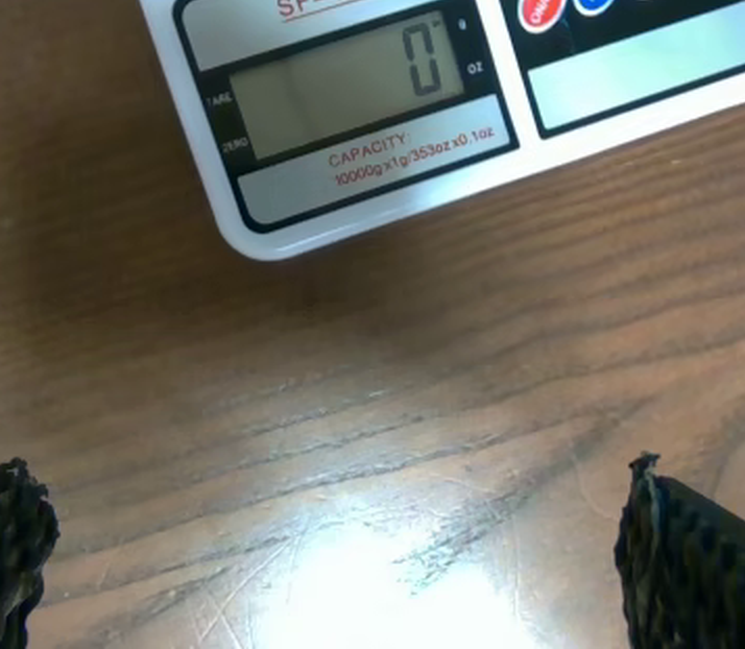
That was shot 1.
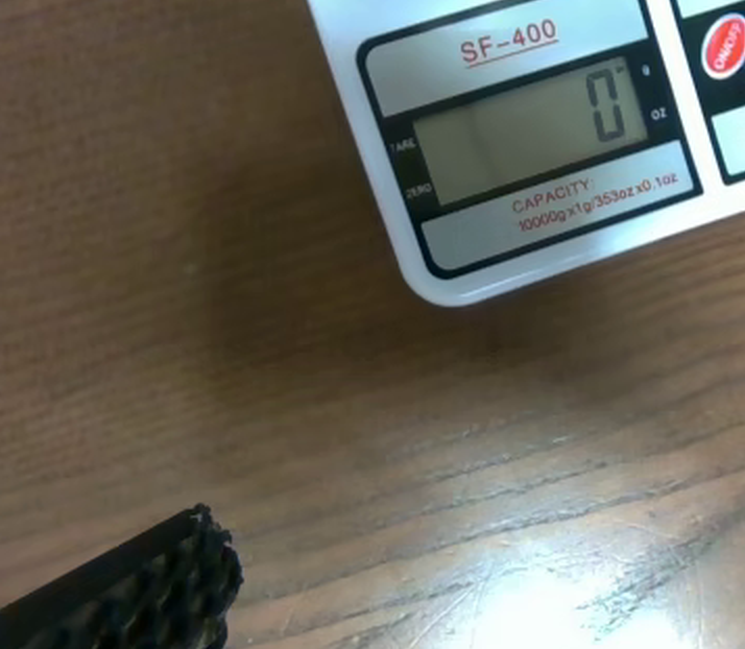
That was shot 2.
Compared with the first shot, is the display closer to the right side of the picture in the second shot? yes
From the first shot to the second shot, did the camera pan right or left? left
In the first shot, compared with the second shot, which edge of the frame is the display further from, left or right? right
